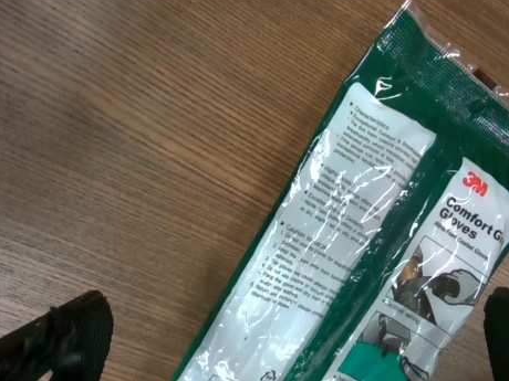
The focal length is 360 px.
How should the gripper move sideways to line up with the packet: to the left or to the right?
Right

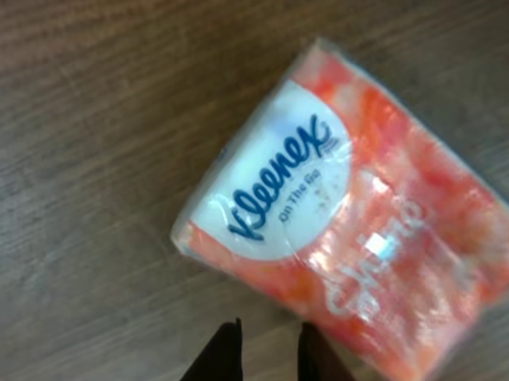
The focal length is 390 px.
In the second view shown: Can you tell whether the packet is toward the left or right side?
Right

